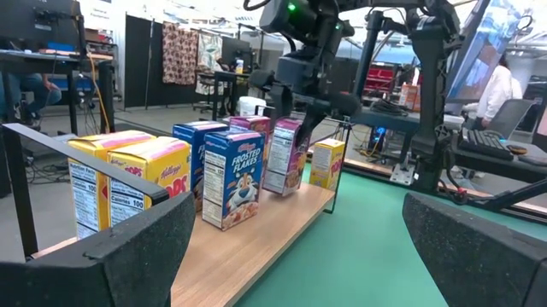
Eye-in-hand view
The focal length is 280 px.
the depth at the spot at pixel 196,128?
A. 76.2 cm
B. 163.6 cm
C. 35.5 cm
C
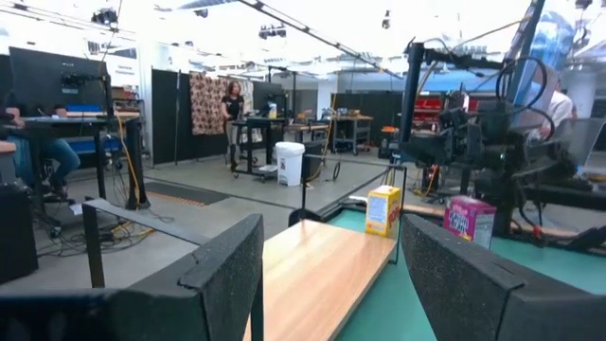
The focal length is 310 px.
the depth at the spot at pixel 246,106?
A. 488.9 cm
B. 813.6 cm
A
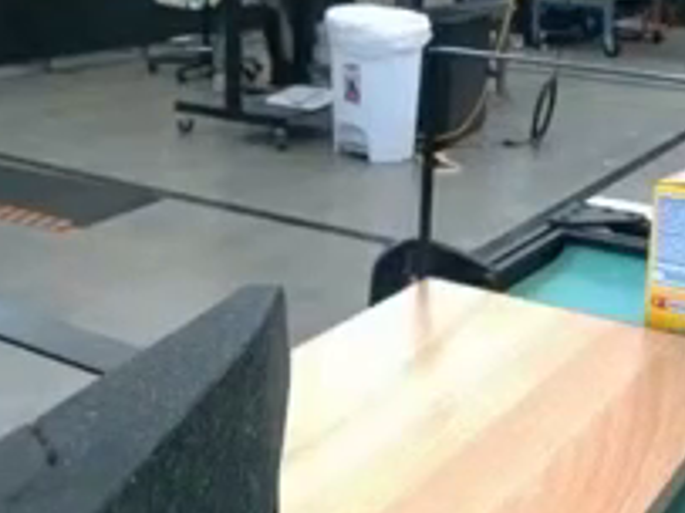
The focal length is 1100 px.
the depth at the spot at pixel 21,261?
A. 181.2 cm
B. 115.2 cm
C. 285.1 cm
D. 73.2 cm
C
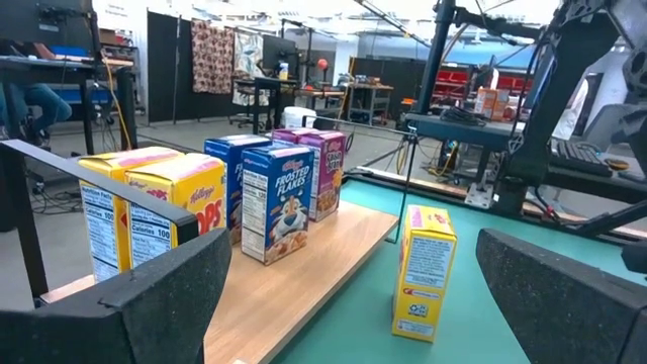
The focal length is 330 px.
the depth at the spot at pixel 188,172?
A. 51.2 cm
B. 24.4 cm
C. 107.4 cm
B
